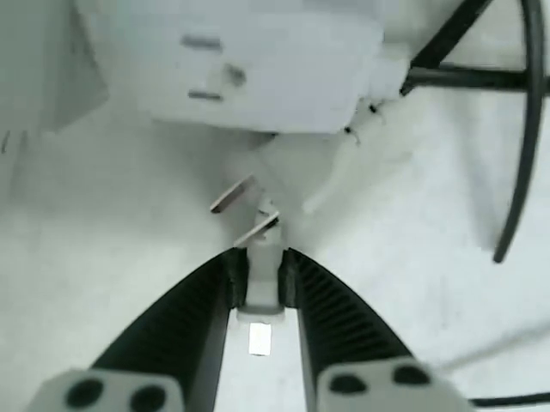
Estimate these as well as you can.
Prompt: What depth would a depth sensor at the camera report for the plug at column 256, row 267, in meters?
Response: 0.125 metres

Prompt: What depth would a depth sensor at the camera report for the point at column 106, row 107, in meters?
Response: 0.117 metres

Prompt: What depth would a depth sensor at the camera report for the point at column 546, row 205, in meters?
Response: 0.117 metres

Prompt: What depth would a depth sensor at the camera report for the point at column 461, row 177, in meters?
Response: 0.115 metres

